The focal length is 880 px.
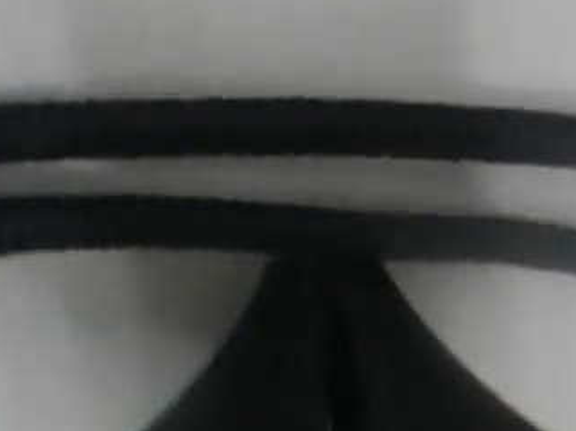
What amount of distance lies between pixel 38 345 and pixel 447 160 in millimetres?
60

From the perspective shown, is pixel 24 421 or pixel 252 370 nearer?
pixel 252 370

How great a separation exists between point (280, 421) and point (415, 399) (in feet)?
0.040

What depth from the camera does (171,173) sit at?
0.370ft

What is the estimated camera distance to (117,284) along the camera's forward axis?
0.119 meters

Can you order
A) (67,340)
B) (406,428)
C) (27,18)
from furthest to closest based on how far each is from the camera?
(67,340) > (27,18) > (406,428)

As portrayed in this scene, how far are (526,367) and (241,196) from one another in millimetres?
51

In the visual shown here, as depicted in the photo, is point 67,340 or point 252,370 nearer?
point 252,370

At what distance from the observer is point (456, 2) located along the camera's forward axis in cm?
10.4

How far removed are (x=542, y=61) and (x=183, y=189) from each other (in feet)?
0.159

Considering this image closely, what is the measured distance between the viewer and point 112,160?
0.112 meters

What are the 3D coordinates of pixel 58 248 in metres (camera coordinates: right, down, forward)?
(-0.028, 0.004, 0.112)

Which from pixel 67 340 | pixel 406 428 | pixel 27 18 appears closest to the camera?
pixel 406 428

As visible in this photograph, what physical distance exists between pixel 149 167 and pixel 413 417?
0.051 m

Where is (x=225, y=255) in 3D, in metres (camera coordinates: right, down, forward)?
(-0.008, 0.005, 0.118)

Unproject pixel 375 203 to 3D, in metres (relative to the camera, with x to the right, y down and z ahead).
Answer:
(0.012, -0.002, 0.118)

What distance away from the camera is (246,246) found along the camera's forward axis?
115 mm

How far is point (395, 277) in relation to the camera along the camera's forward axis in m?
0.122

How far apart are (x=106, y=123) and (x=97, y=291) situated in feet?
0.082

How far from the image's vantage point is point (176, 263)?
11.8 cm

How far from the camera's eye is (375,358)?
0.291ft

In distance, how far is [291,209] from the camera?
0.115 metres
